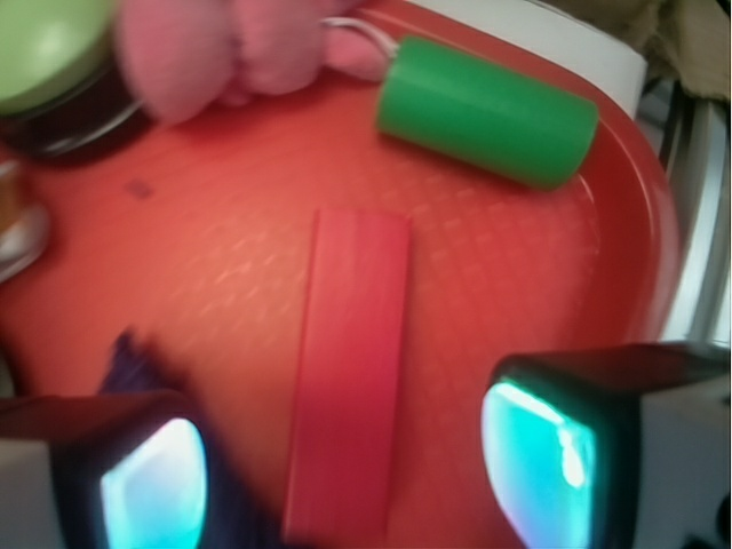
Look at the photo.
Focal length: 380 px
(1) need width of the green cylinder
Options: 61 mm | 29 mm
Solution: 29 mm
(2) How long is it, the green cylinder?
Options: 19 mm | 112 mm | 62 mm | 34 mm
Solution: 62 mm
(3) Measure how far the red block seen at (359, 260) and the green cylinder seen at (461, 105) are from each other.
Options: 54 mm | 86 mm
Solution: 54 mm
